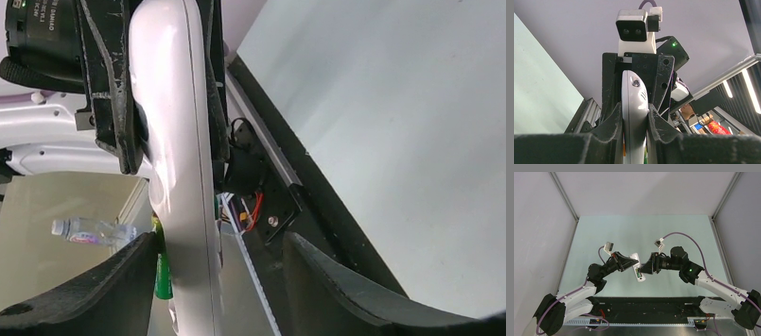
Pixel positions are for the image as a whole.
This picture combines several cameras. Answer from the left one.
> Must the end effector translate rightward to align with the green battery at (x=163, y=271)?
no
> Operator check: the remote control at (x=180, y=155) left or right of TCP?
left
